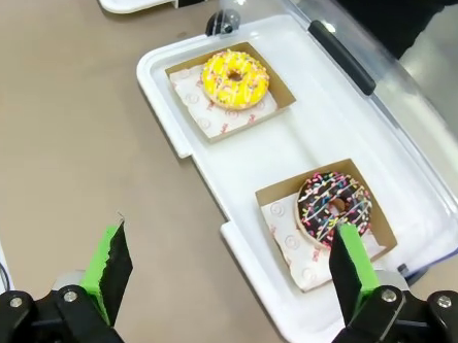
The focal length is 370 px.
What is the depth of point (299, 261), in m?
0.410
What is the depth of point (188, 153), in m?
0.458
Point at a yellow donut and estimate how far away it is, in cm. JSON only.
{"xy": [234, 78], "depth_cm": 53.7}
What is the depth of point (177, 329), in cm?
36.8
